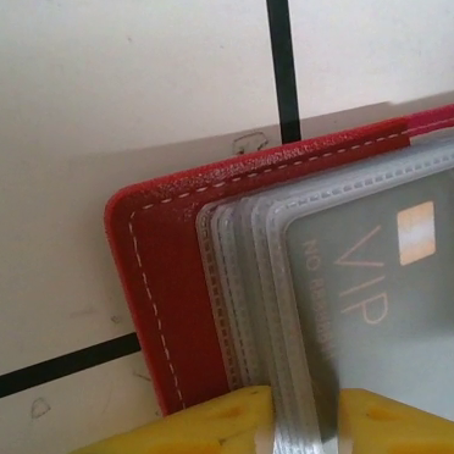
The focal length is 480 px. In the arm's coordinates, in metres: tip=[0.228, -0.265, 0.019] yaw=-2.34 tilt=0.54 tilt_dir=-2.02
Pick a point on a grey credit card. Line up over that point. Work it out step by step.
Grey credit card: pixel (410, 293)
Going straight down, the gripper lands at: (305, 410)
Offset right in the picture ≈ 0.023 m
Offset up in the picture ≈ 0.021 m
Picture right, in the arm's axes = (cos(yaw), sin(yaw)) = (cos(-2.34), sin(-2.34)) = (-0.696, -0.718)
Picture up, in the arm's axes = (-sin(yaw), cos(yaw)) = (0.718, -0.696)
Move = offset right × picture right + offset up × picture up = 0.023 × (-0.696, -0.718) + 0.021 × (0.718, -0.696) = (-0.001, -0.031) m
Target = tip + move = (0.228, -0.265) + (-0.001, -0.031) = (0.227, -0.296) m
Length of the move = √((-0.001)² + (-0.031)²) = 0.031 m
Lined up before the move (within 0.02 m)? 0.031 ≥ 0.02, so no
